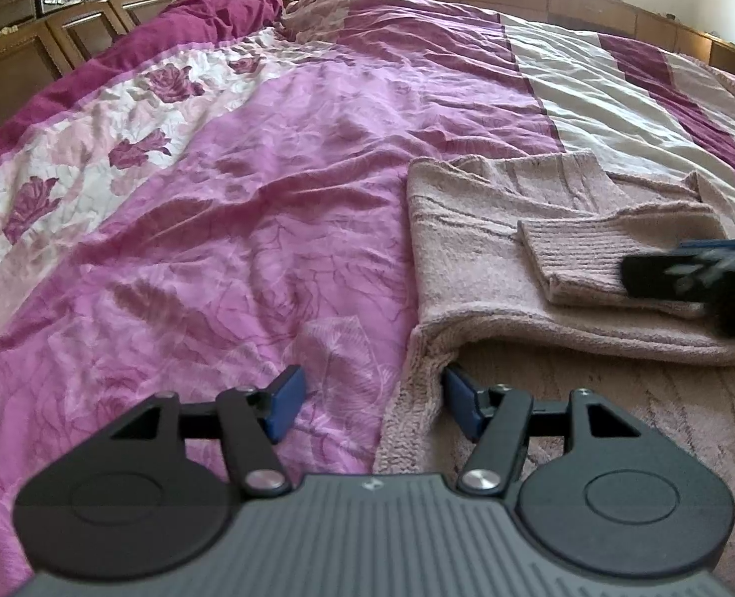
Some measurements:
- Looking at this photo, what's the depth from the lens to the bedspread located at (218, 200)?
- About 267 mm
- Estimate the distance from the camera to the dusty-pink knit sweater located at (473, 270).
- About 192 mm
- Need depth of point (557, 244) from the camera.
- About 196 mm
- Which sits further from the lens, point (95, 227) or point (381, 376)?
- Point (95, 227)
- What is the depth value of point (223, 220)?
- About 257 mm
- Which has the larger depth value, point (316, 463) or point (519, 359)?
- Point (519, 359)
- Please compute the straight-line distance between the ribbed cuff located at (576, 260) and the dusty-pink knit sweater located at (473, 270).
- About 62 mm
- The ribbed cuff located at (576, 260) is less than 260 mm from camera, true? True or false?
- True
